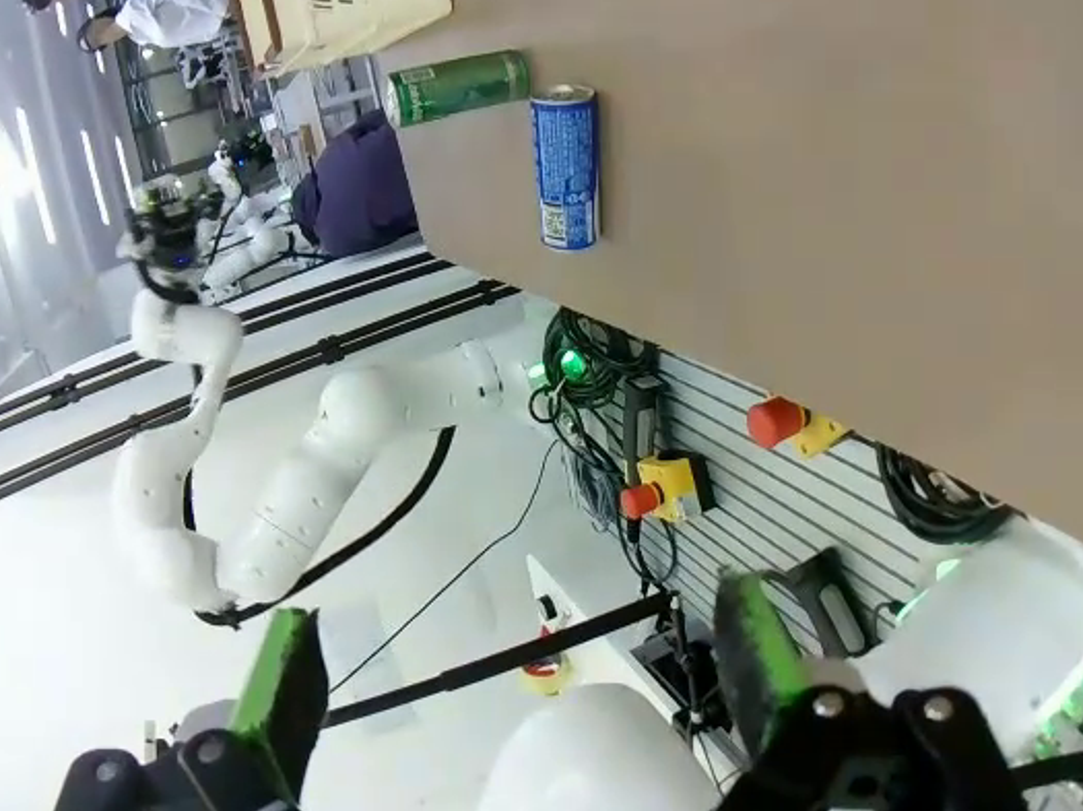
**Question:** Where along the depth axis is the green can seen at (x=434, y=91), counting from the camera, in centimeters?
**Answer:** Around 61.9 centimeters

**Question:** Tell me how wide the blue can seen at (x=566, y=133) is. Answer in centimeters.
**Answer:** Around 5.1 centimeters

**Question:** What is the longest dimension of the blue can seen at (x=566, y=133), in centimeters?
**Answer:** Around 14.0 centimeters

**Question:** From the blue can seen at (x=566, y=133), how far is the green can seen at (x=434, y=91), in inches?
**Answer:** Around 5.6 inches

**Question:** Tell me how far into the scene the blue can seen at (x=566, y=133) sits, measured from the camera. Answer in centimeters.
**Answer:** Around 56.0 centimeters

